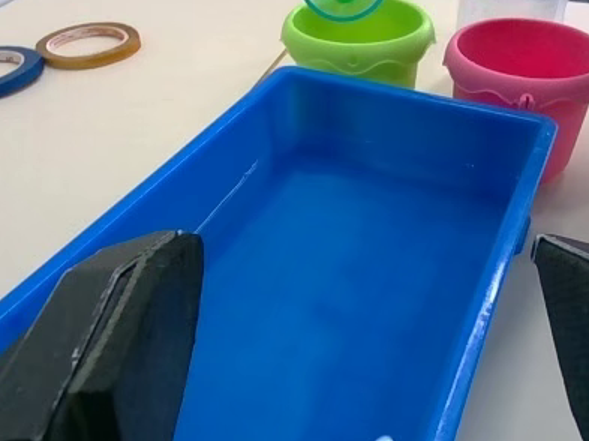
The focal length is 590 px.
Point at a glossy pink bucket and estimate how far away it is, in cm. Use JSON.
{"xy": [531, 65], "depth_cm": 41.6}
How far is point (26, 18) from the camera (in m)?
0.67
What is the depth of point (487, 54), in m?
0.41
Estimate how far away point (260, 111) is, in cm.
35.6
